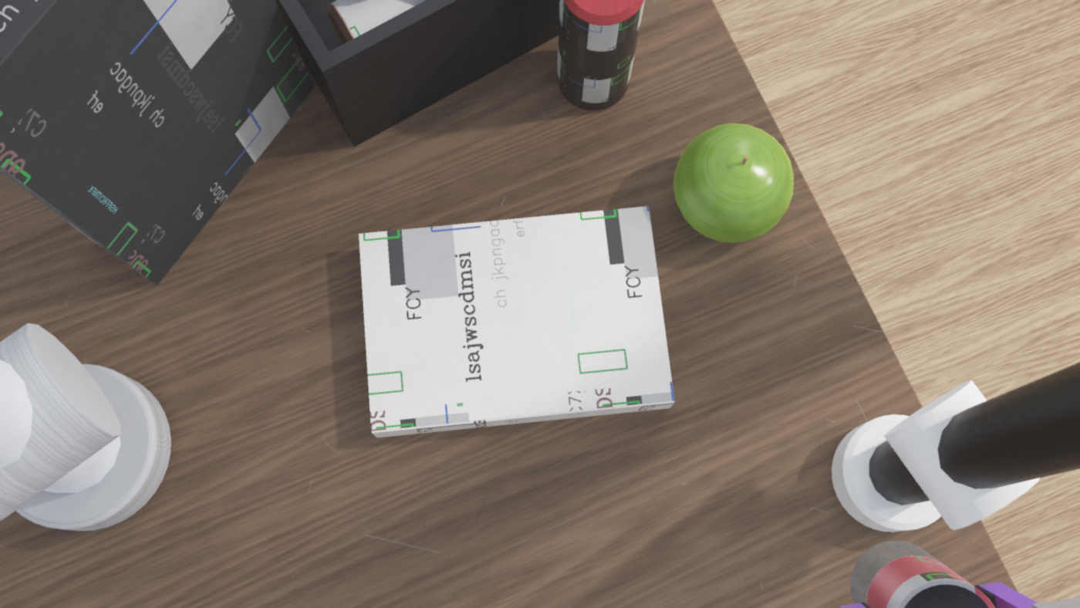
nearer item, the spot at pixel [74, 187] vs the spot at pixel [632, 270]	the spot at pixel [74, 187]
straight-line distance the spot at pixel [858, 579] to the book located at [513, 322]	37 cm
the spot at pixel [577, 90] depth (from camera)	76 cm
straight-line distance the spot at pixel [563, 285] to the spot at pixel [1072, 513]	126 cm
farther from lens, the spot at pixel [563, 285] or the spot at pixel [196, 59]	the spot at pixel [563, 285]
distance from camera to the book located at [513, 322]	72 cm
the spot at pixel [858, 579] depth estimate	38 cm
